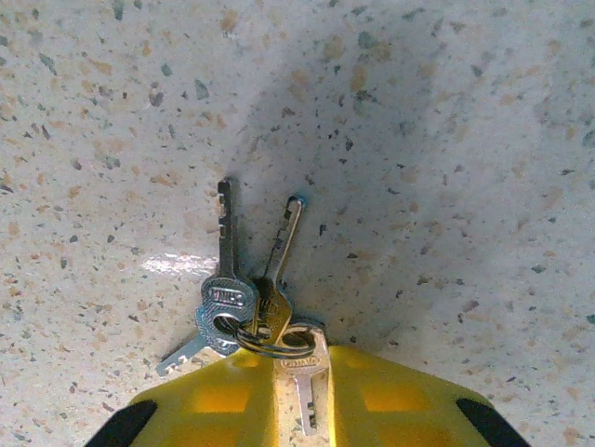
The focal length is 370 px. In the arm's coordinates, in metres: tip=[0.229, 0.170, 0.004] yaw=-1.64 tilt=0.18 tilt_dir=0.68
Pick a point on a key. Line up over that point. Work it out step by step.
Key: at (302, 370)
Spot straight below the gripper: (304, 362)
Gap right in the image: about 0.000 m
Gap up in the image: about -0.002 m
Image right, in the arm's axes = (cos(yaw), sin(yaw)) = (cos(-1.64), sin(-1.64)) = (-0.069, -0.998)
Image up, in the arm's axes = (-sin(yaw), cos(yaw)) = (0.998, -0.069)
Move = gap right * image right + gap up * image up = 0.000 * (-0.069, -0.998) + (-0.002) * (0.998, -0.069) = (-0.002, 0.000) m
Target = tip + move = (0.229, 0.170) + (-0.002, 0.000) = (0.227, 0.170) m
Distance to move = sqrt((-0.002)^2 + 0.000^2) = 0.002 m
Already lined up (within 0.02 m)? 0.002 < 0.02, so yes
